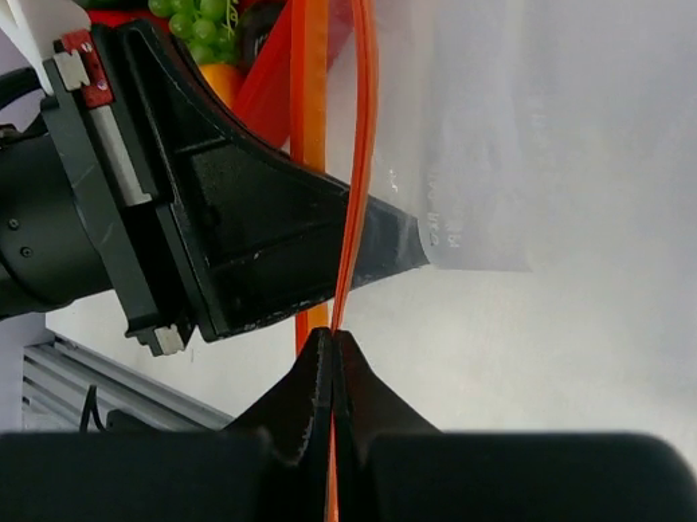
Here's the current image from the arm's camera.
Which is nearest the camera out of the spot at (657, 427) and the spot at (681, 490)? The spot at (681, 490).
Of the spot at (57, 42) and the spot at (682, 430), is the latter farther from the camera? Yes.
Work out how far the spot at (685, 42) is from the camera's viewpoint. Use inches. 11.0 inches.
